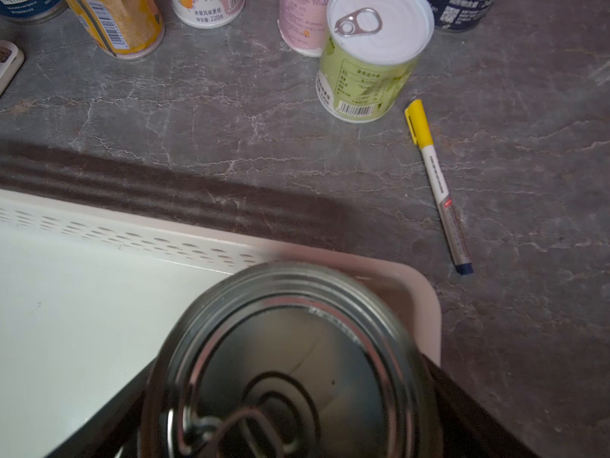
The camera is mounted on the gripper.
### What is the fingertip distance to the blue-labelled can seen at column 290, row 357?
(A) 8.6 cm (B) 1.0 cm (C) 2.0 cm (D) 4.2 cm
C

